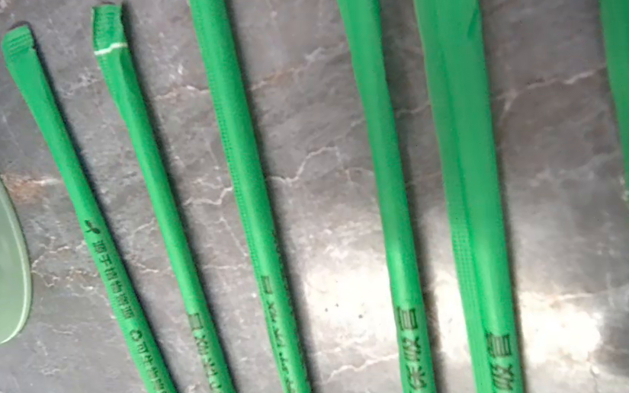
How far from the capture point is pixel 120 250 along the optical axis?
0.178 m

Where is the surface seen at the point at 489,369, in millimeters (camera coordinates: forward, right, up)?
(117, 42, -38)

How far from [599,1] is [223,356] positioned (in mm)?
139

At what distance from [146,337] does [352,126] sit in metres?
0.106

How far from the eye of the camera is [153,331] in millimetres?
183

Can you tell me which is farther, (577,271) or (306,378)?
(306,378)

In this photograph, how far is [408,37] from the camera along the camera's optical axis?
106 millimetres

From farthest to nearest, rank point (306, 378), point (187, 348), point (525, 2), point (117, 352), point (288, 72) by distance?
point (117, 352) > point (187, 348) > point (306, 378) > point (288, 72) > point (525, 2)

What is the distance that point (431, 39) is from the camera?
10.1cm

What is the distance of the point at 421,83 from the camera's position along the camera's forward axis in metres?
0.108

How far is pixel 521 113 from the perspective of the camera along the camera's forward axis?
0.323ft

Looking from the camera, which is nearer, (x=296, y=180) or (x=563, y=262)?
(x=563, y=262)

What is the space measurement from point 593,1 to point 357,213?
0.066 m

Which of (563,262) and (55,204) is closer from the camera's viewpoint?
(563,262)

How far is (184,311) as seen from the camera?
0.171m

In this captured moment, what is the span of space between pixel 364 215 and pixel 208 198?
49 mm

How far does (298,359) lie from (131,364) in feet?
0.267

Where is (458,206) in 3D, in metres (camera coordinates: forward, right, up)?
(0.109, 0.032, -0.002)

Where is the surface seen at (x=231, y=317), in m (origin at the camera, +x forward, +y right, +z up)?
(0.161, -0.024, -0.035)

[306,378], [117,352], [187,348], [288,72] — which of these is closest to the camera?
[288,72]

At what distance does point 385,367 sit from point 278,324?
0.031 meters

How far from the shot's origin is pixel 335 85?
0.118m

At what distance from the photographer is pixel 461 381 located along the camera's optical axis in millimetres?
125
